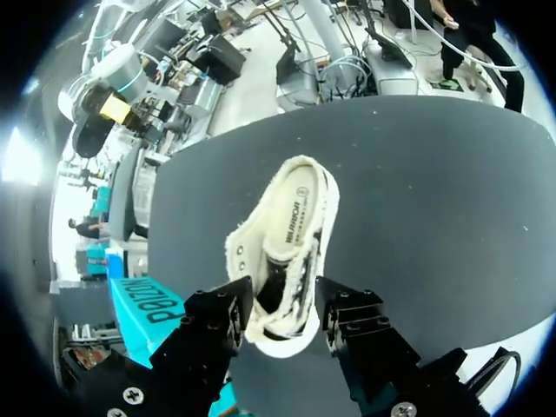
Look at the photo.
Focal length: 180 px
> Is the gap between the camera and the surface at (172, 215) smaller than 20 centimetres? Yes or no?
no
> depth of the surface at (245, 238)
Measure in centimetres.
roughly 18.3 centimetres
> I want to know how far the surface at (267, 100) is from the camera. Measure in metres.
roughly 1.356 metres
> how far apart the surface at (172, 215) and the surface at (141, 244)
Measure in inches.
roughly 36.1 inches
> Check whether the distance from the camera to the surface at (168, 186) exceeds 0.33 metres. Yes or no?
yes
